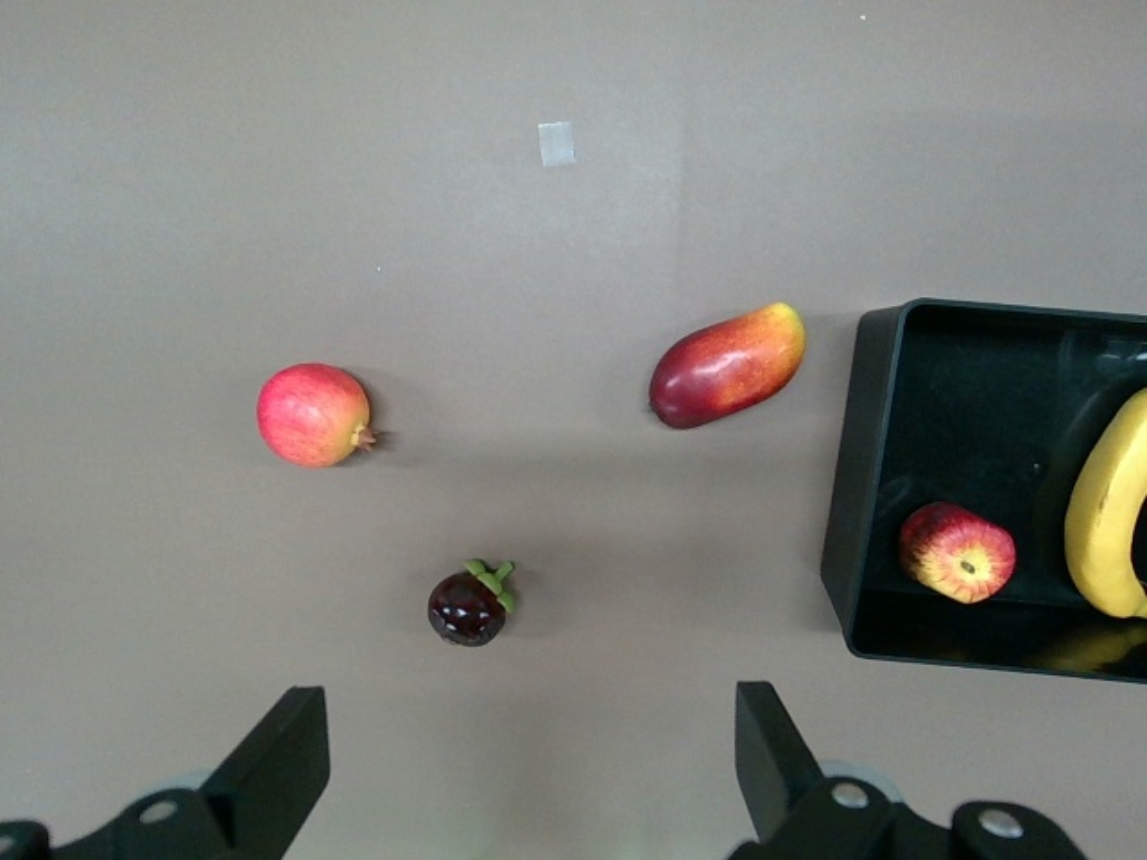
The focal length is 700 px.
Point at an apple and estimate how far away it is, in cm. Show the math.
Position in the image: (957, 550)
Opposite edges: (936, 592), (974, 515)
Size in pixels = sqrt((974 - 936)^2 + (592 - 515)^2) = 86 px
Real size ≈ 6.1 cm
Distance from the camera = focal length * real size / size in pixels = 700 * 6.1 / 86 = 49.7 cm
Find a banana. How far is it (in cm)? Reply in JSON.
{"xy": [1112, 511], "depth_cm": 50.0}
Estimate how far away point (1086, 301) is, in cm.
50.5
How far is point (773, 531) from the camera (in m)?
0.555
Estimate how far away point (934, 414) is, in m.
0.527
